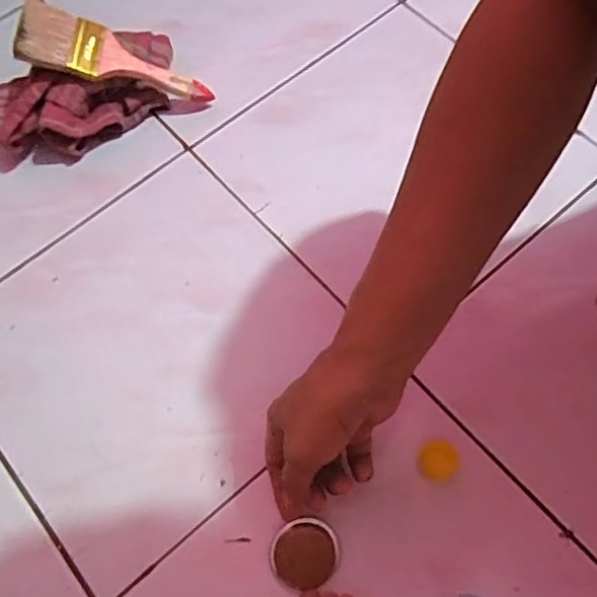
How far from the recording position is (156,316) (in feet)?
1.733

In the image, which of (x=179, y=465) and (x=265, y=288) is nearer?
(x=179, y=465)

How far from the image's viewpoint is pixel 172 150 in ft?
2.028

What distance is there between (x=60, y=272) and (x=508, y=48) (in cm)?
42.2

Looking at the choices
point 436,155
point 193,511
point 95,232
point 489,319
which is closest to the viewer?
point 436,155

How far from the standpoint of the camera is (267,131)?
2.003 ft

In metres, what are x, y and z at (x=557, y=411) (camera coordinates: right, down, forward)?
(0.213, 0.092, 0.467)

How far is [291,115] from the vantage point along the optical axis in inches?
24.44

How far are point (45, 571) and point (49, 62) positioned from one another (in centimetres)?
45.3

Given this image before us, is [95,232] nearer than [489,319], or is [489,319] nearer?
[489,319]

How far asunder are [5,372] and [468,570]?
417 millimetres

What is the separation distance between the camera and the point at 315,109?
62.2 centimetres

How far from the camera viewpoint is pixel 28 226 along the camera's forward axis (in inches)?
23.16

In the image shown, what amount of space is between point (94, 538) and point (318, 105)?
462 millimetres

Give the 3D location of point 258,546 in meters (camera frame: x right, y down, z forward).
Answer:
(-0.030, 0.189, 0.436)

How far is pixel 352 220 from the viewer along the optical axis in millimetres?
553

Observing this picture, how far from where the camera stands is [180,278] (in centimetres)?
54.0

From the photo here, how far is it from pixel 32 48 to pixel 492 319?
1.607ft

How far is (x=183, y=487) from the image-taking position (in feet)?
1.518

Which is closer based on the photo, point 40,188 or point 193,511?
point 193,511

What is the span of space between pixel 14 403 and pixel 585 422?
1.570ft

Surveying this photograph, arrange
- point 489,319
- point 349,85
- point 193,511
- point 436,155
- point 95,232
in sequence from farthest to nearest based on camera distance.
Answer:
point 349,85, point 95,232, point 489,319, point 193,511, point 436,155

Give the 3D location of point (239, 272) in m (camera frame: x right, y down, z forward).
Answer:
(-0.053, -0.024, 0.536)
